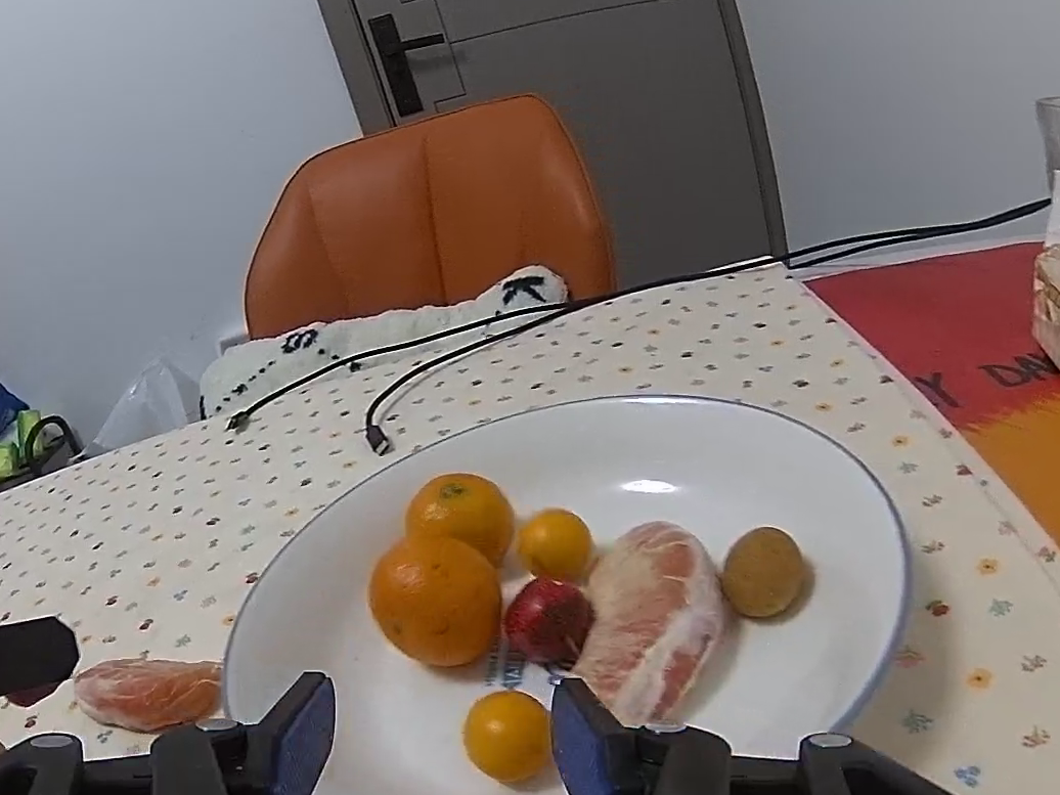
A person facing the same way as the camera: which side of the large orange at x=435, y=599 is the peeled segment on for them, right or left?
Left.
If you packed items into a bag while scanning the picture left to right, would the peeled segment go in after the red fruit at x=547, y=619?
No.
